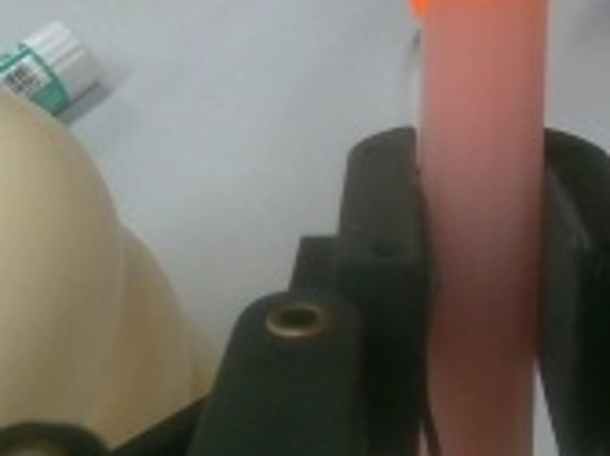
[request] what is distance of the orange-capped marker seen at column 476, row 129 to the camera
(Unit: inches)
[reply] About 3.3in
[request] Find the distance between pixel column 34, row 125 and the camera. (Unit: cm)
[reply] About 13.3cm
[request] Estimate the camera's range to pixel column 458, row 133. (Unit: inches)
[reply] About 3.3in
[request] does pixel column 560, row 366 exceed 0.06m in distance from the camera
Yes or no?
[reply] Yes
